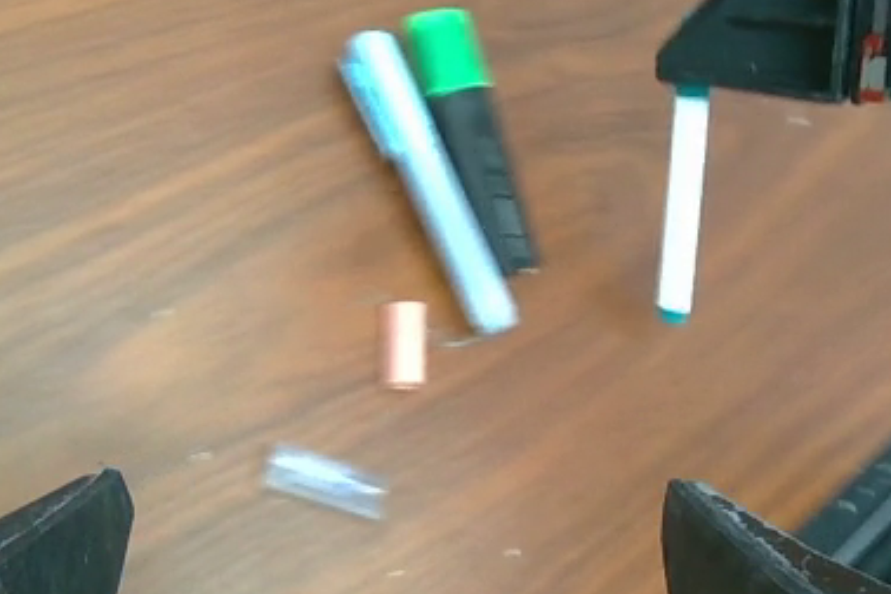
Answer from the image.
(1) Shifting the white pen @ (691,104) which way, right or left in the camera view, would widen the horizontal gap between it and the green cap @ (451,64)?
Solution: right
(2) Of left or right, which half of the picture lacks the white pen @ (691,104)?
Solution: left
